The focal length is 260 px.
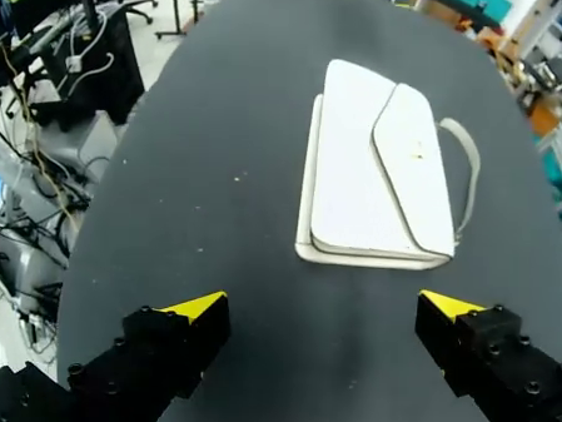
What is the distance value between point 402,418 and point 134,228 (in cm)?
29.6

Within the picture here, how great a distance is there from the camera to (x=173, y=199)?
23.1 cm

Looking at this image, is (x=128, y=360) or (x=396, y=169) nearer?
(x=128, y=360)

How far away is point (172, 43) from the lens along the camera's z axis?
1.45m

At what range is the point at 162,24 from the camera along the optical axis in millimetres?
1555

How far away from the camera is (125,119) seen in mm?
1142

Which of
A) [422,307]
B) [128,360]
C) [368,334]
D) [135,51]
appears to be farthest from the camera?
[135,51]

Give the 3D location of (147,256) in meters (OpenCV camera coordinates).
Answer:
(-0.117, 0.039, 0.208)

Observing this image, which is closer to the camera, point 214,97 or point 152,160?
point 152,160

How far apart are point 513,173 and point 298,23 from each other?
44.6 cm

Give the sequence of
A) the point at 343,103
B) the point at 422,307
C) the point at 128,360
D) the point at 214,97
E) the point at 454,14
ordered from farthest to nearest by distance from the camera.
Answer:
the point at 454,14
the point at 214,97
the point at 343,103
the point at 422,307
the point at 128,360

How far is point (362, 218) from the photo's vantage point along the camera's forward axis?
18.1cm

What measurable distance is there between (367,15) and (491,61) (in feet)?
1.30

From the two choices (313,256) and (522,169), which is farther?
(522,169)

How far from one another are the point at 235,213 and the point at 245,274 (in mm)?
54

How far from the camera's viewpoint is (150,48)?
56.06 inches

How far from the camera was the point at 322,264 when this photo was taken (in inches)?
8.72

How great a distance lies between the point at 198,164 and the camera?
0.25 metres

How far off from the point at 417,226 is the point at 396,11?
60.1 cm

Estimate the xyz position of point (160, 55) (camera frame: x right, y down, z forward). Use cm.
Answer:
(-82.8, -97.9, 139.3)

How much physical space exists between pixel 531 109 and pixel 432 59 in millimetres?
2121

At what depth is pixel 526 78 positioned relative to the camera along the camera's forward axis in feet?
3.65

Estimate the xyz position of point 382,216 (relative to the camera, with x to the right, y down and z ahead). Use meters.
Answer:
(0.074, 0.004, 0.184)
